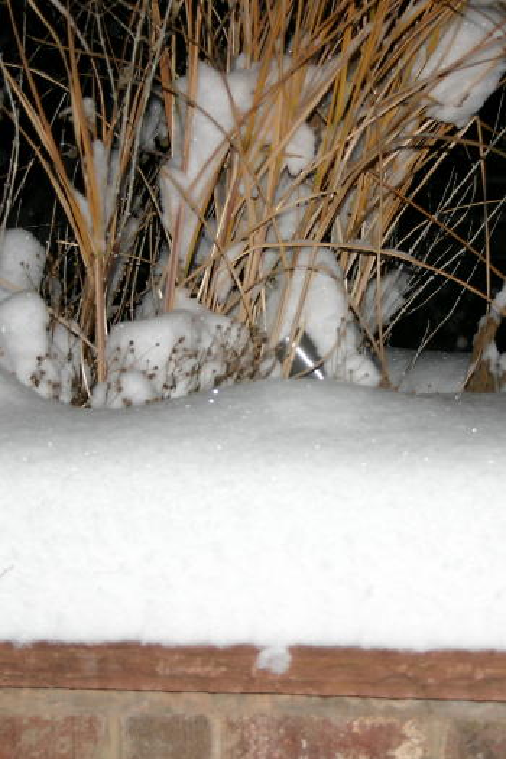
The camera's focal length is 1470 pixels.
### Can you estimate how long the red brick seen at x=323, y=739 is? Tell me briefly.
The actual length of the red brick seen at x=323, y=739 is close to 0.20 metres.

